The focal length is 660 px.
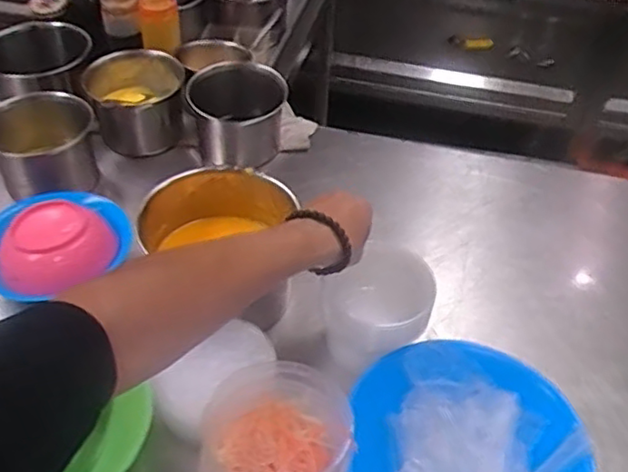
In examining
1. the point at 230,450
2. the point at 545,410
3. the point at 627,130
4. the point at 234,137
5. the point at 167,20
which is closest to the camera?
the point at 230,450

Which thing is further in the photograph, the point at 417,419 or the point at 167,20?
the point at 167,20

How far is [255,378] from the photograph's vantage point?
563mm

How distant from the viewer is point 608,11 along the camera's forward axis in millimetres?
1612

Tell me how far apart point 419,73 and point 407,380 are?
143.4cm

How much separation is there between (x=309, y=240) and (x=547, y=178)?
0.541 metres

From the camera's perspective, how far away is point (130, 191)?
916mm

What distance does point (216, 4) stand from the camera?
3.888 feet

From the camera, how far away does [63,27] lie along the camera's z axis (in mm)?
986

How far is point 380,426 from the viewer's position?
62.9 centimetres

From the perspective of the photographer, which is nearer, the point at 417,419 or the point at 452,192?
the point at 417,419

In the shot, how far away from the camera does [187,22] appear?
110.4 cm

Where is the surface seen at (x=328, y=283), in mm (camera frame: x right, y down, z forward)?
(17, 54, 749)

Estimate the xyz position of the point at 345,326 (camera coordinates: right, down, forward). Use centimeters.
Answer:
(3.3, 9.4, 68.0)

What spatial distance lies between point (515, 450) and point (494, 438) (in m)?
0.021

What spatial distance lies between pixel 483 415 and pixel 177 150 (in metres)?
0.578

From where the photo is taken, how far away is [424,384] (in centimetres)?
65.6

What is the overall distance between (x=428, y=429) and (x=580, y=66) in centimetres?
146.9

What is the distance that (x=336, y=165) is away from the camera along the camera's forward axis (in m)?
0.989

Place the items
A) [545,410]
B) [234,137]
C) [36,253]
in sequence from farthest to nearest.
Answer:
[234,137]
[36,253]
[545,410]

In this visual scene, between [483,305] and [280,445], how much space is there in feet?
1.193

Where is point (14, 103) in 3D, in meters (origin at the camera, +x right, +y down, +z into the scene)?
(-0.395, -0.174, 0.864)

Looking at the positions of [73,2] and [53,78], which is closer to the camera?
[53,78]
